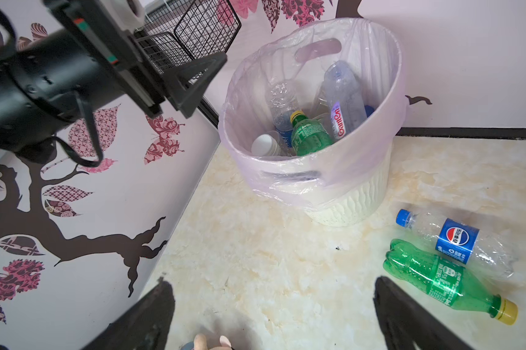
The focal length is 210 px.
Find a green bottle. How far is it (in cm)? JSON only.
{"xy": [442, 278], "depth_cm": 31.1}
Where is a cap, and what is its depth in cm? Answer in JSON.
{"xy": [505, 316], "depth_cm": 28.0}
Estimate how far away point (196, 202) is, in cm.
72.2
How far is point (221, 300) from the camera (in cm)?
51.4
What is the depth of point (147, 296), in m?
0.081
